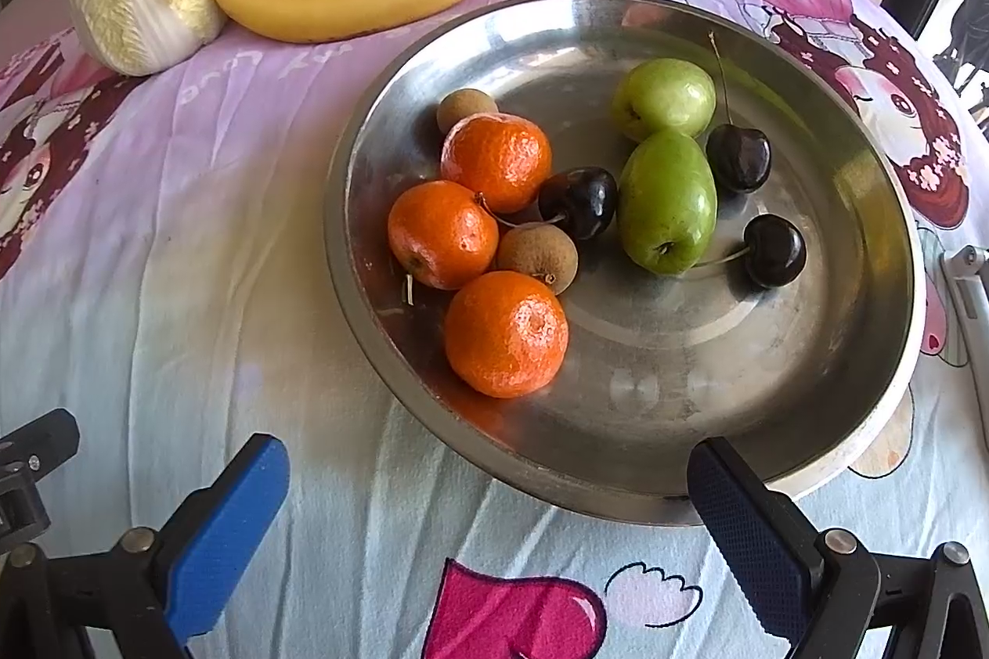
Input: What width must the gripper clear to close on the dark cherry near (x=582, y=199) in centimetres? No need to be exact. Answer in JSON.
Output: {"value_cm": 3}
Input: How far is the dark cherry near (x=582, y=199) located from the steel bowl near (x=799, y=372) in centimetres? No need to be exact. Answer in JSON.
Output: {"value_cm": 10}
